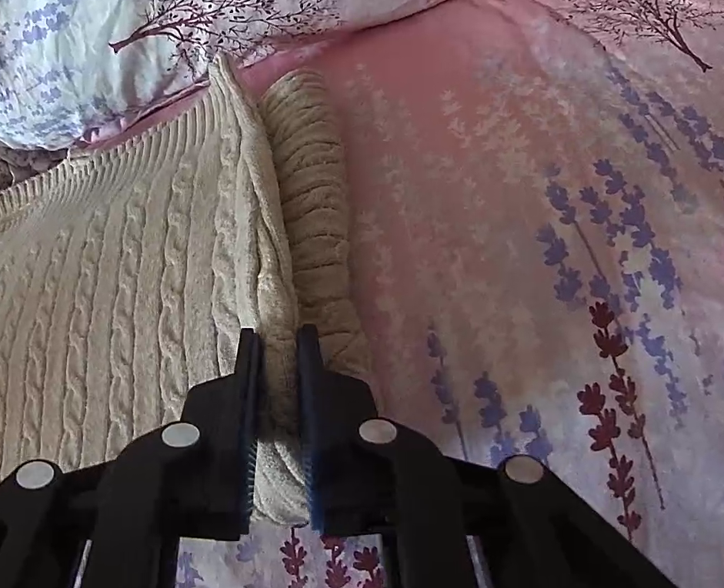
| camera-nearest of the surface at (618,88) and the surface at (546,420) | surface at (546,420) |
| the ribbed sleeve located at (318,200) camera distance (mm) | 168 |
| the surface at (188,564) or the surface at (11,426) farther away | surface at (11,426) |
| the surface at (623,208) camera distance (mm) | 153 |
